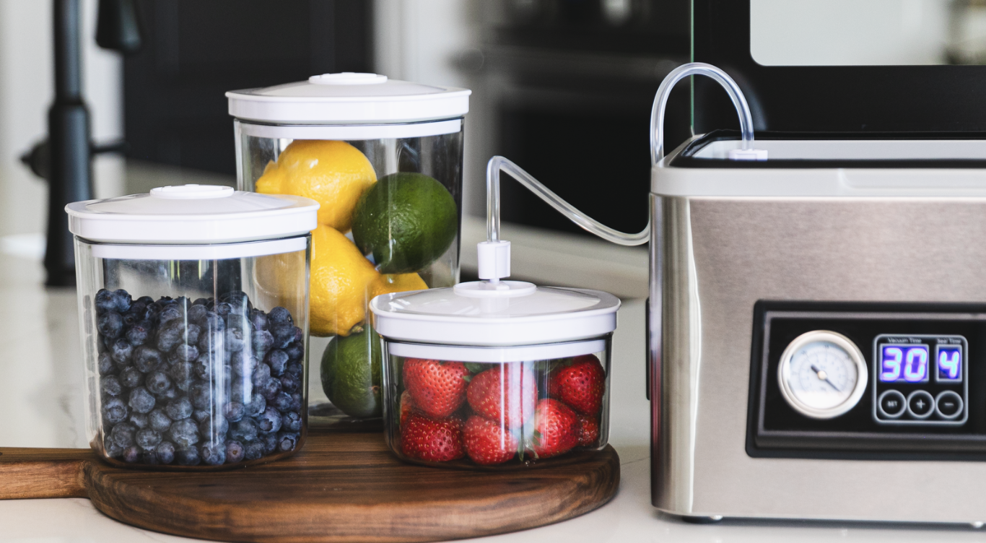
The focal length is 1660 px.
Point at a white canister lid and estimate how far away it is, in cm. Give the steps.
Pixel: (191, 216)
Endpoints: (69, 218), (315, 214)
Size in pixels = √((315 - 69)² + (218 - 214)²) = 246 px
Actual size ≈ 12.7 cm
Distance from the camera = focal length · actual size / size in pixels = 1660 · 12.7 / 246 = 85.7 cm
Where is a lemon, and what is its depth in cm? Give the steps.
Pixel: (321, 177)
Endpoints: (267, 164), (368, 187)
Size in pixels = √((368 - 267)² + (187 - 164)²) = 104 px
Actual size ≈ 5.8 cm
Distance from the camera = focal length · actual size / size in pixels = 1660 · 5.8 / 104 = 92.6 cm
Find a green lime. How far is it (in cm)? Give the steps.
Pixel: (406, 222)
Endpoints: (356, 242), (455, 201)
Size in pixels = √((455 - 356)² + (242 - 201)²) = 107 px
Actual size ≈ 6.1 cm
Distance from the camera = focal length · actual size / size in pixels = 1660 · 6.1 / 107 = 94.6 cm
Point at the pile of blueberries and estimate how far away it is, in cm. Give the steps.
Pixel: (196, 380)
Endpoints: (97, 364), (301, 393)
Size in pixels = √((301 - 97)² + (393 - 364)²) = 206 px
Actual size ≈ 10.7 cm
Distance from the camera = focal length · actual size / size in pixels = 1660 · 10.7 / 206 = 86.2 cm
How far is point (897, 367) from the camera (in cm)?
80.9
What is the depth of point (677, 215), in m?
0.797
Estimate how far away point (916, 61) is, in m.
0.983
